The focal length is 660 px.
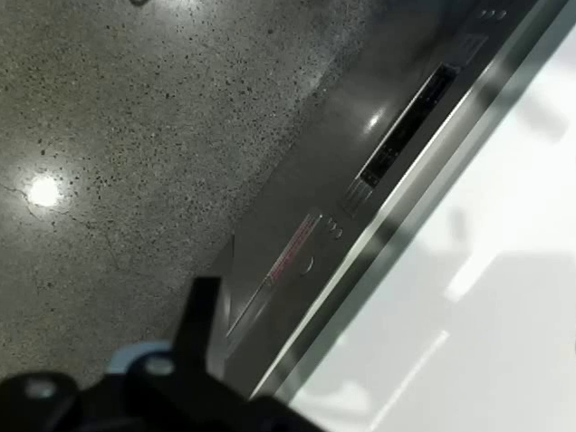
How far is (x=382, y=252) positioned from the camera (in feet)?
1.674

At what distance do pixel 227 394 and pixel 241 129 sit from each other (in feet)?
3.958

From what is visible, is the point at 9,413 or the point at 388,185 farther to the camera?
the point at 388,185

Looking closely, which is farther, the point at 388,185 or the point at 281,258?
the point at 281,258

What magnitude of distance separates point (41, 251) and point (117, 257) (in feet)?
0.488

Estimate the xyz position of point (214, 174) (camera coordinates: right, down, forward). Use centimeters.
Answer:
(-14.5, -8.1, 130.5)

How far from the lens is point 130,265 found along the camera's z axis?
1331mm

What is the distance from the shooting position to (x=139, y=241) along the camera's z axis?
1322mm

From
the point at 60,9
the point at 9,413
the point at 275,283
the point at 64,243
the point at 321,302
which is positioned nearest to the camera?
the point at 9,413

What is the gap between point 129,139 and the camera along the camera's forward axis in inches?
50.26

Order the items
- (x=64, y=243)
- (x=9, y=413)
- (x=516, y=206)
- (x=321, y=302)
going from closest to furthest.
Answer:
(x=9, y=413) → (x=516, y=206) → (x=321, y=302) → (x=64, y=243)

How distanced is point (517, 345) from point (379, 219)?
0.143m

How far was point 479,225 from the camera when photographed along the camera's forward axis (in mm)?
486

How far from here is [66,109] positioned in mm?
1254

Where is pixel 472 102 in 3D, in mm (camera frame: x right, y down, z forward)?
(141, -87, 516)

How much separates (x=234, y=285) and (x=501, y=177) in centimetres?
48.2

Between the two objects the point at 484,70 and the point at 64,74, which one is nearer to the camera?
the point at 484,70

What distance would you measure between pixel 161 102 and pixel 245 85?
164 mm

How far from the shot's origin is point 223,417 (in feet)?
0.307

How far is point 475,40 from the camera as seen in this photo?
548 millimetres

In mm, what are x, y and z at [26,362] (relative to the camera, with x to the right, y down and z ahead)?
(-542, 305, 1360)

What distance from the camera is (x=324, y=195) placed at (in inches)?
29.04

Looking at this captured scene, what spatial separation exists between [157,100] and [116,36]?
0.446ft
